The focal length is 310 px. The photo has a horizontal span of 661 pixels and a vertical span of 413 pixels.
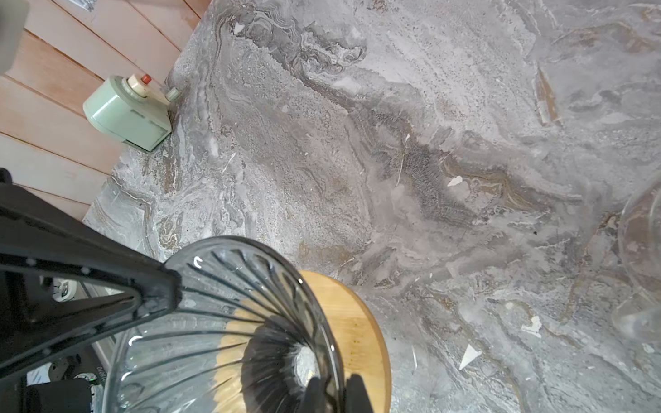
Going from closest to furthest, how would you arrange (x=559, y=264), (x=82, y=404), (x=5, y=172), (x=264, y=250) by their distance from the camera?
(x=264, y=250) → (x=5, y=172) → (x=559, y=264) → (x=82, y=404)

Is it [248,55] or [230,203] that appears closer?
[230,203]

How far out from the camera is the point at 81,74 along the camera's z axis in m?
0.494

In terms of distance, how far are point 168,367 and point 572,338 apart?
0.246 meters

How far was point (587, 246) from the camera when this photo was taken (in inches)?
8.32

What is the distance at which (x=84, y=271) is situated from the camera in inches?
4.45

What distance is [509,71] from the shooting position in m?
0.271

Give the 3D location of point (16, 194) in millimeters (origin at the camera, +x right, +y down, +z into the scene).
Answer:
(-124, -4, 122)

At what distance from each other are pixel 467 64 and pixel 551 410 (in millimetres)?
269

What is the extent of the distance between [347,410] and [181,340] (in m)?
0.095

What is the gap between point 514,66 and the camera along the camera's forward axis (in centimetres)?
27.0

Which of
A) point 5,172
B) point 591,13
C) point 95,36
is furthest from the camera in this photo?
point 95,36

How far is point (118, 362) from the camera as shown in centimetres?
12.8

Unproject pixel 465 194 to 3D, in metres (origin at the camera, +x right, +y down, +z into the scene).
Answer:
(0.114, -0.009, 0.257)

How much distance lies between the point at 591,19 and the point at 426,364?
0.973 feet

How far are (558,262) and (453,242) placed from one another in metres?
0.072

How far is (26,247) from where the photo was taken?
10.2cm

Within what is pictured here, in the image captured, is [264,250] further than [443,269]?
No

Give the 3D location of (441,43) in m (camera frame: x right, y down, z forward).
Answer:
(0.110, -0.152, 0.308)

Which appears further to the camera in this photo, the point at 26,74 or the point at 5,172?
the point at 26,74

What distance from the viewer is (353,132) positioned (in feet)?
1.058

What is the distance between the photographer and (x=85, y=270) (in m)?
0.113

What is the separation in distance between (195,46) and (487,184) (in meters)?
0.475
